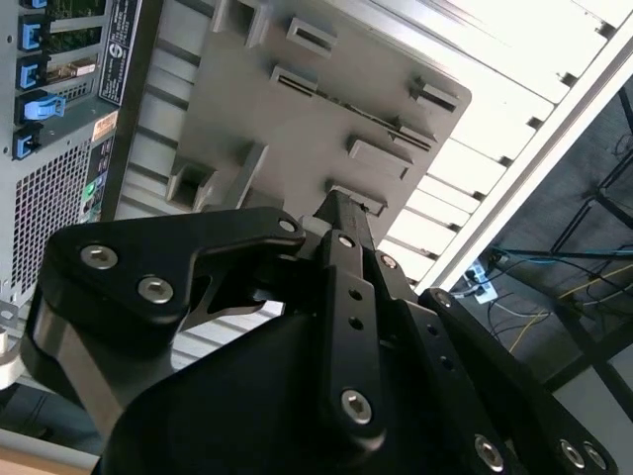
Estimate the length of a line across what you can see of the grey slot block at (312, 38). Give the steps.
True size ~ 3.5 cm
Opposite edges: (290, 27), (332, 48)
Size in pixels = sqrt((332 - 290)**2 + (48 - 27)**2) = 47 px
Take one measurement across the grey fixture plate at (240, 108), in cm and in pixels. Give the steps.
True size ~ 21.9 cm
Opposite edges: (194, 87), (438, 150)
Size in pixels = sqrt((438 - 194)**2 + (150 - 87)**2) = 252 px
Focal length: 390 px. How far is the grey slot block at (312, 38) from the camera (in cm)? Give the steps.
Depth = focal length * true size / size in pixels = 390 * 3.5 / 47 = 29.0 cm
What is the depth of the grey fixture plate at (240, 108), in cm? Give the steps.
Depth = focal length * true size / size in pixels = 390 * 21.9 / 252 = 33.9 cm
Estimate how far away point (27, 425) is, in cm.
185.1
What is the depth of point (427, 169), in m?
0.361
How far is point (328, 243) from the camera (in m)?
0.120
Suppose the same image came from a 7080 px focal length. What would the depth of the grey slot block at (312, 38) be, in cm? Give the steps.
Depth = focal length * true size / size in pixels = 7080 * 3.5 / 47 = 527.2 cm
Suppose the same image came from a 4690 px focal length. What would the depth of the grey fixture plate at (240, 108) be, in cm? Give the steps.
Depth = focal length * true size / size in pixels = 4690 * 21.9 / 252 = 407.6 cm
